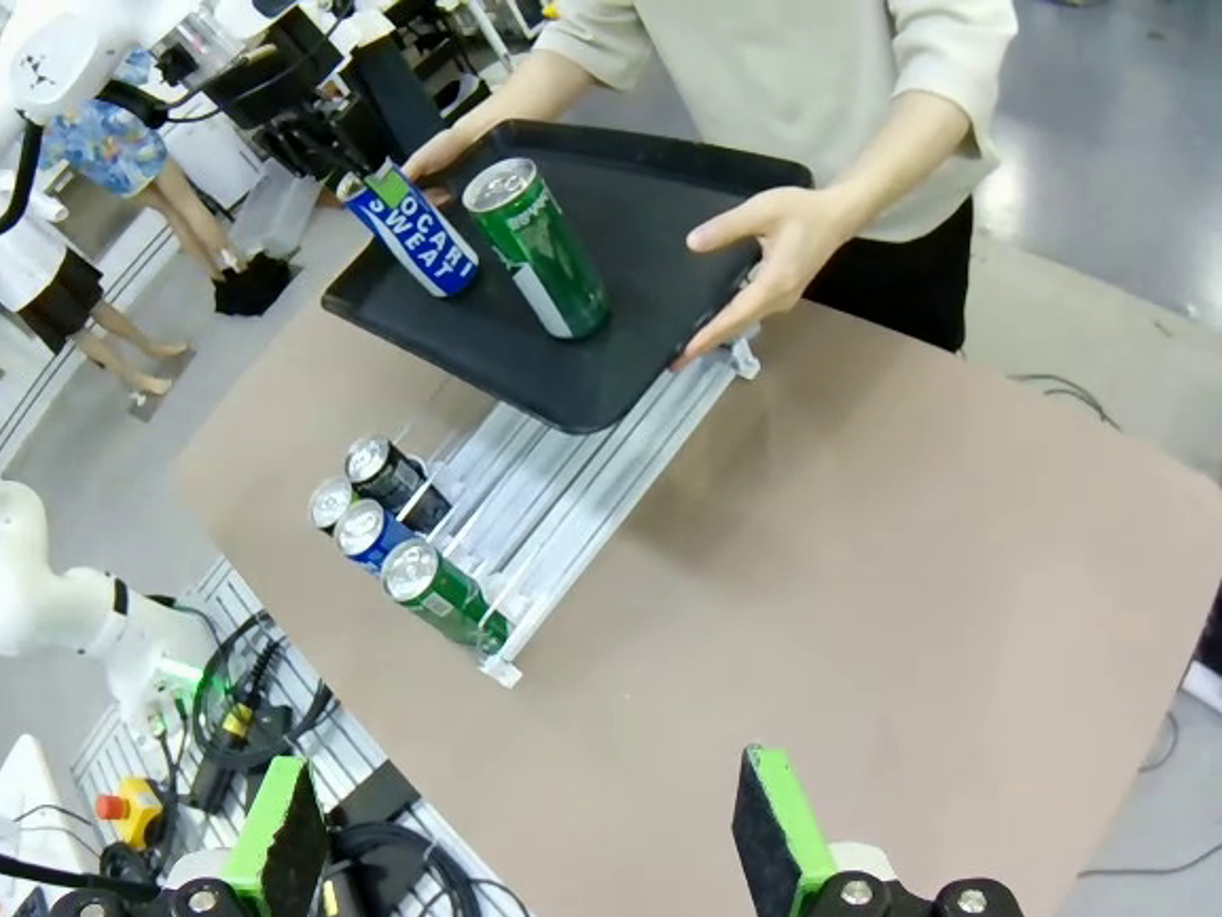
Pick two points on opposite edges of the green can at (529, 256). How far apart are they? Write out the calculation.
True span ≈ 5.0 cm
Endpoints: (508, 269), (570, 233)
Span in the image = √((570 − 508)² + (269 − 233)²) = 72 px
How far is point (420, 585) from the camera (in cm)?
57.3
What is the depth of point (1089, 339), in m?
1.433
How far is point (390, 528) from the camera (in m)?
0.624
